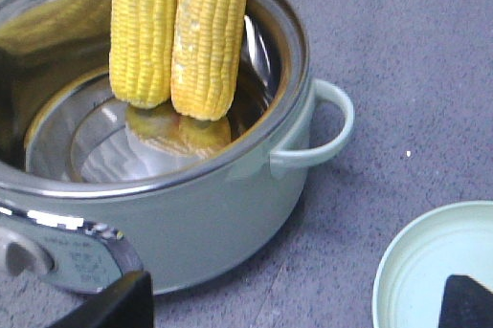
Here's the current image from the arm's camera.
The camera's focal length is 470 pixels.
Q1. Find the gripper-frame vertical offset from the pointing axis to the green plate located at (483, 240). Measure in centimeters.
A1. Down 10.2 cm.

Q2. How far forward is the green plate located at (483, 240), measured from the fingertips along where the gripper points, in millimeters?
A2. About 233 mm.

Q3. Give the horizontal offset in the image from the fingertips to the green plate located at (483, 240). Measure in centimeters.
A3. Right 14.6 cm.

